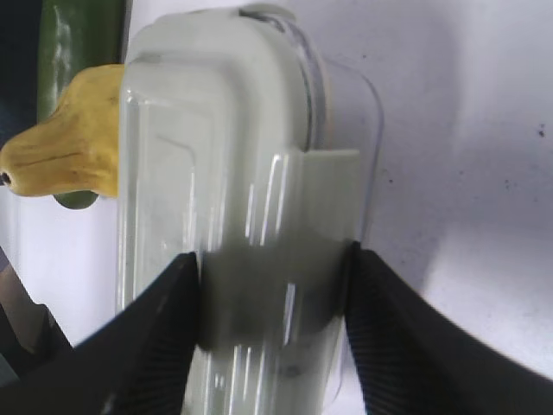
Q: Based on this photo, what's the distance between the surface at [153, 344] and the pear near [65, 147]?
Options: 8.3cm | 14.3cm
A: 14.3cm
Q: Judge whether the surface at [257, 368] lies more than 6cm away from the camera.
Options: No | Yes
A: Yes
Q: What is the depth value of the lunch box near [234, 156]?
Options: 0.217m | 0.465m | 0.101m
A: 0.101m
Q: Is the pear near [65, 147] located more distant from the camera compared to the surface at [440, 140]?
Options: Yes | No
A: Yes
